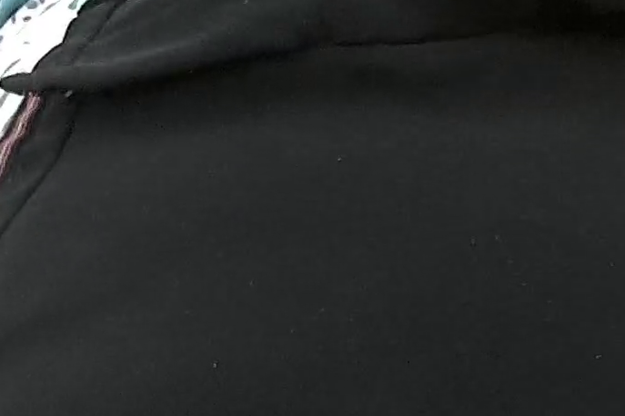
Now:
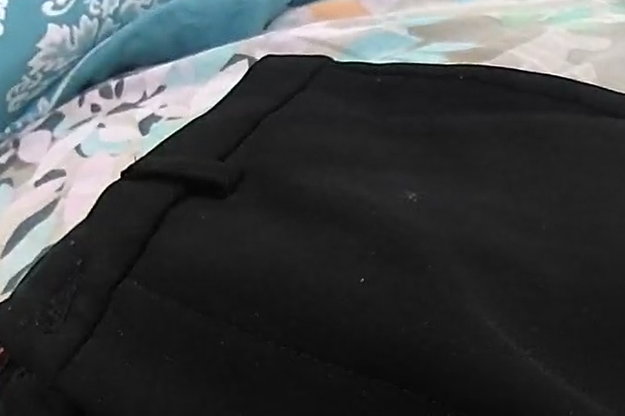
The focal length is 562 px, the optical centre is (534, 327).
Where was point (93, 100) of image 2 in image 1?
[23, 15]
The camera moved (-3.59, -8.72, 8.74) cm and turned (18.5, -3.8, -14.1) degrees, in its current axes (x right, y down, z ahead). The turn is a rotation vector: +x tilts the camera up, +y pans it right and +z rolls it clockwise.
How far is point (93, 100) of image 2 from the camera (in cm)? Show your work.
In image 1: (23, 15)
Lens distortion: too large to triangulate
Estimated depth: about 23.8 cm
